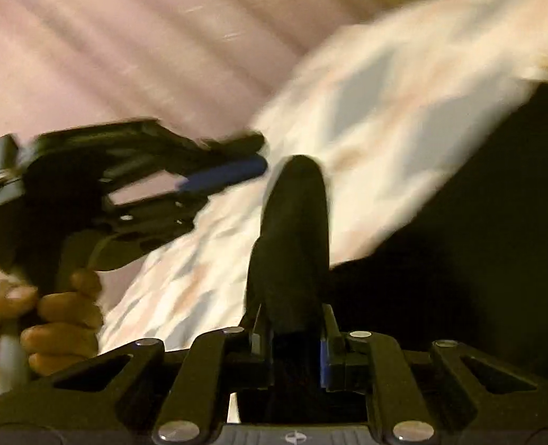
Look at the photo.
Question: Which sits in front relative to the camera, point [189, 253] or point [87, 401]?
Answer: Point [87, 401]

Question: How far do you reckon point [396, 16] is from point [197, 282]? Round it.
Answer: 65cm

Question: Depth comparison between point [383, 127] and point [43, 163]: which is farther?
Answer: Point [383, 127]

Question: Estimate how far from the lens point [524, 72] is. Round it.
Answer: 31cm

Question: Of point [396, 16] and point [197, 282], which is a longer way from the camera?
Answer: Point [197, 282]

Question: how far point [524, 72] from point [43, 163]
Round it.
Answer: 41cm

